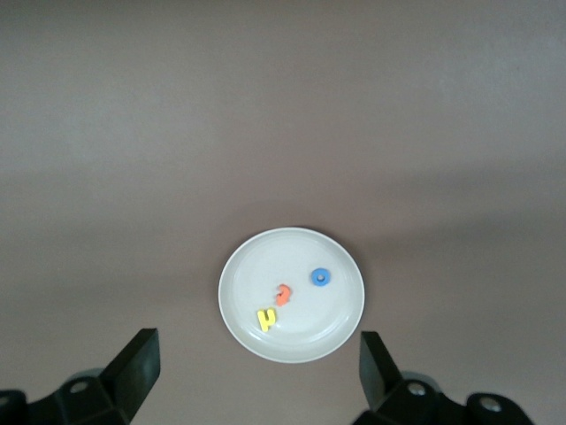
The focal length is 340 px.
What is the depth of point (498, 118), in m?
0.423
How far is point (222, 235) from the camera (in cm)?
47.3
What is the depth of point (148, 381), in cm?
13.8
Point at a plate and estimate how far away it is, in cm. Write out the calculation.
Location: (309, 319)
Edge pixels: (218, 295), (363, 295)
Size in pixels = 363 - 218 = 145 px
Actual size ~ 19.6 cm
Depth = focal length * actual size / size in pixels = 340 * 19.6 / 145 = 46.0 cm
